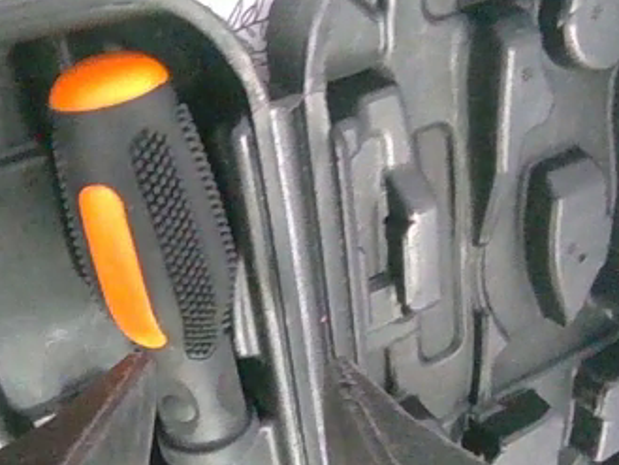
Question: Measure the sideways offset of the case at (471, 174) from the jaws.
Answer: Maybe 6.5 cm to the right.

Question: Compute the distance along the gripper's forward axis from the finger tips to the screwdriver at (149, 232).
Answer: Around 1.6 cm forward.

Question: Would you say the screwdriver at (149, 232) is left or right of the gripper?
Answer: left

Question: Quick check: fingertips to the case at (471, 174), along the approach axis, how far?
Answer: Looks like 7.2 cm.

